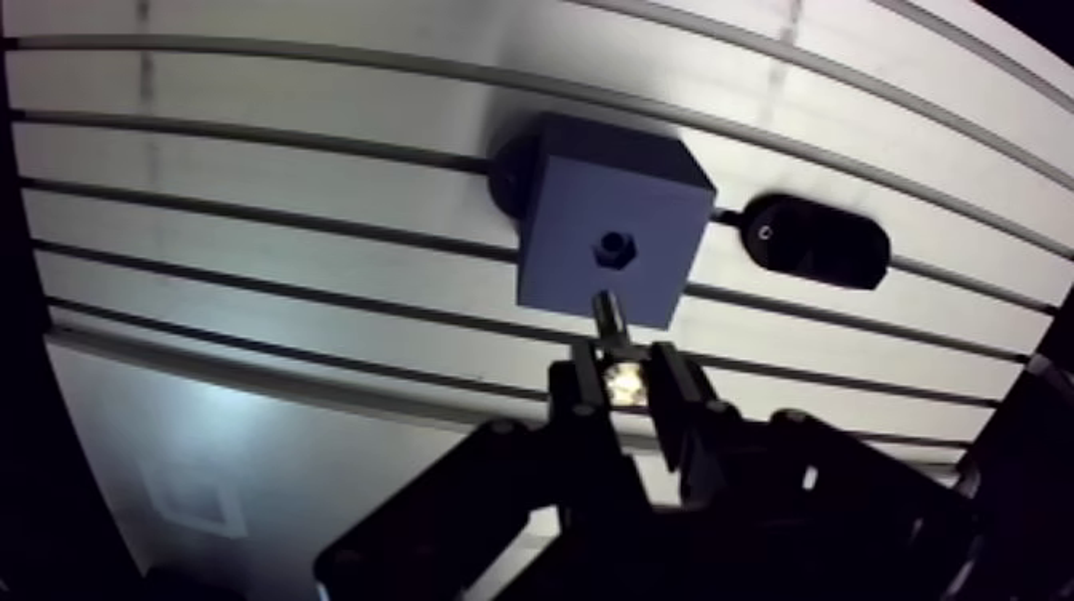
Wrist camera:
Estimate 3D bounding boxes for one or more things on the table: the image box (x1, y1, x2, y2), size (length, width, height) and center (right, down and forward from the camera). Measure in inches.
- black oval device: [740, 193, 890, 289], [3.8, 1.6, 1.1], [6.4, -1.3, 12.9] in

